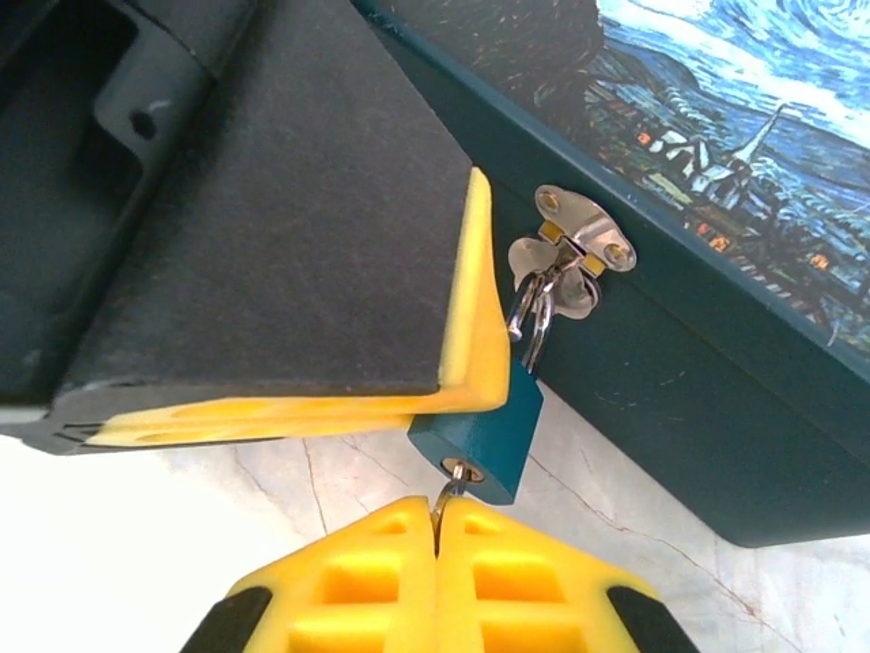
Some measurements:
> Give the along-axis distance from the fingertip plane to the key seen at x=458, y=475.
around 6 millimeters
